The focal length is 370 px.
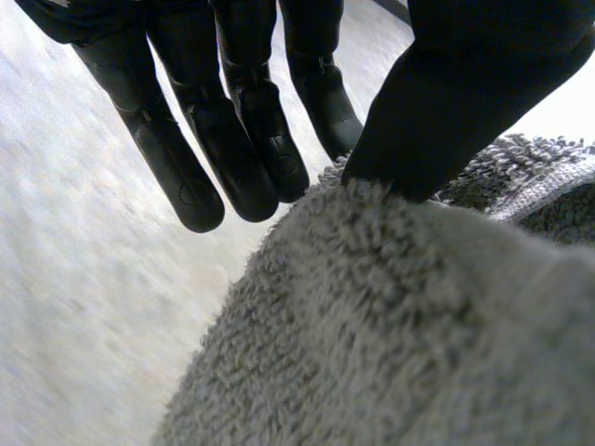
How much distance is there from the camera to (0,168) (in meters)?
0.551

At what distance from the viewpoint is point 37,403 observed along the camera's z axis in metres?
0.464
